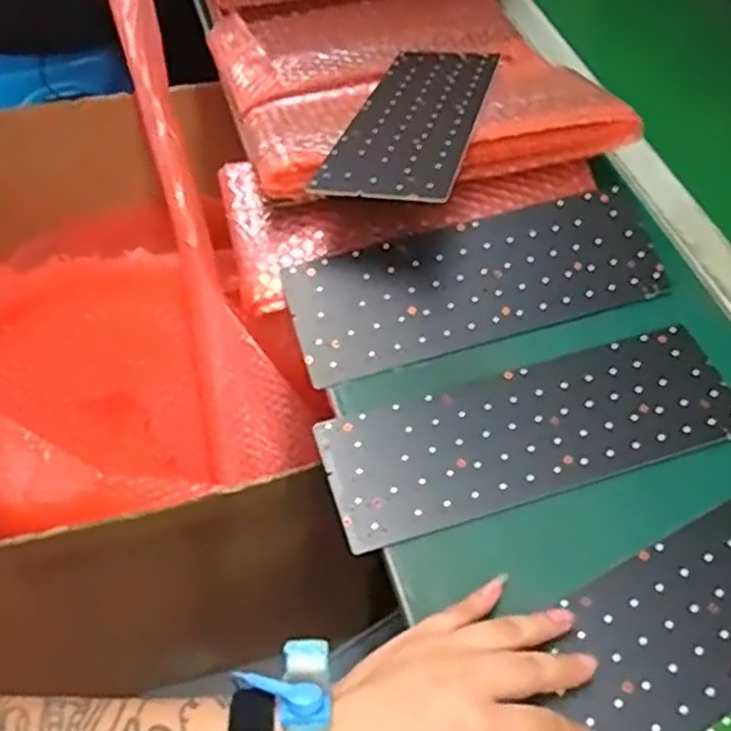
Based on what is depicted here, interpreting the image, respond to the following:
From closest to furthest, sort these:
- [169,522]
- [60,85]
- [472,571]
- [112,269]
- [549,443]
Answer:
[472,571]
[549,443]
[169,522]
[112,269]
[60,85]

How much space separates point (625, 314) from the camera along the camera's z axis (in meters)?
0.545

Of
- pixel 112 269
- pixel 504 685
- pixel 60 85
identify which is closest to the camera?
pixel 504 685

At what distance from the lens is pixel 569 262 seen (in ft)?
1.834

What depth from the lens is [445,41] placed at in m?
0.709

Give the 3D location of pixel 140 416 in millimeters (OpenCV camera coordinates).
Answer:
(-259, 59, 852)

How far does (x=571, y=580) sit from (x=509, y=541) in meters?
0.042

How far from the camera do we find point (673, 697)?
40.0cm

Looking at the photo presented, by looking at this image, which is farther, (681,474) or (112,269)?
(112,269)

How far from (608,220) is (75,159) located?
29.62 inches

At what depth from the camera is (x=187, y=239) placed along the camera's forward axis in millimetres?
856

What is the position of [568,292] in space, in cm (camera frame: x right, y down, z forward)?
(15.1, -5.4, 55.0)

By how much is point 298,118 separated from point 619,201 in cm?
26.1

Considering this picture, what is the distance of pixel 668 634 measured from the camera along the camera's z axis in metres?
0.419

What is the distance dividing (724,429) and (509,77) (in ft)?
1.094

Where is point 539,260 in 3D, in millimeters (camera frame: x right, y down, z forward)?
(131, -79, 557)

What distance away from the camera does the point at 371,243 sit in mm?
548

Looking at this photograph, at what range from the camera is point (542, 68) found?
2.127ft

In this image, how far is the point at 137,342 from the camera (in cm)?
91.4

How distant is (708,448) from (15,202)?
92.4 cm

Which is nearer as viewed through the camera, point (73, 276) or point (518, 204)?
point (518, 204)

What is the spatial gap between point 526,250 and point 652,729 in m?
0.327

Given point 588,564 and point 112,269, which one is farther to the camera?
point 112,269
